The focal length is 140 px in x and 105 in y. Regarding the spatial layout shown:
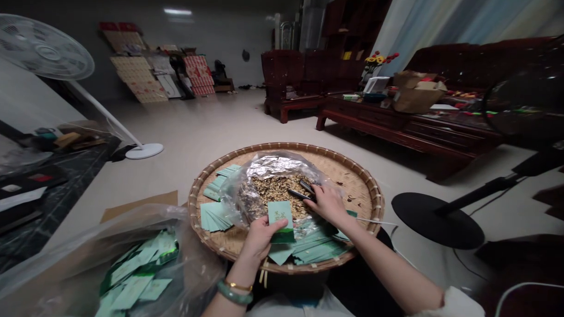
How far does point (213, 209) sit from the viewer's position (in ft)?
1.659

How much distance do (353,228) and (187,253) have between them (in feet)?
1.669

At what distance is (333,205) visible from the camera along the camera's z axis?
372mm

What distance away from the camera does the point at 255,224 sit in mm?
334

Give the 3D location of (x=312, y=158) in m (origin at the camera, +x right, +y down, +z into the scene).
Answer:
(0.156, -0.004, 0.771)

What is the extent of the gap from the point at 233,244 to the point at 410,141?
60.14 inches

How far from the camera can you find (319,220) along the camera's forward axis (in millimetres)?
421

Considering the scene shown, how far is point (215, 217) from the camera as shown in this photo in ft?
1.554

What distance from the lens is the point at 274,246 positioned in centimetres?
36.5

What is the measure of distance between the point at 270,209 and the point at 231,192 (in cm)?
14.1

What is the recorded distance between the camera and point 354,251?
13.62 inches

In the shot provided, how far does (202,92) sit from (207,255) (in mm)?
5280

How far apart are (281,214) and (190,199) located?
34.2 cm

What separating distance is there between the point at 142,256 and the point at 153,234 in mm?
177

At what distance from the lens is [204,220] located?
0.460 meters

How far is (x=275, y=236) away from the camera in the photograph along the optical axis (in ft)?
1.110

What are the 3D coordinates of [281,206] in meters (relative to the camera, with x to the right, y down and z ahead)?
(-0.002, 0.155, 0.357)

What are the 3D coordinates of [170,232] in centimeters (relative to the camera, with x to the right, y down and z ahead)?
(-48.0, 42.2, 58.4)
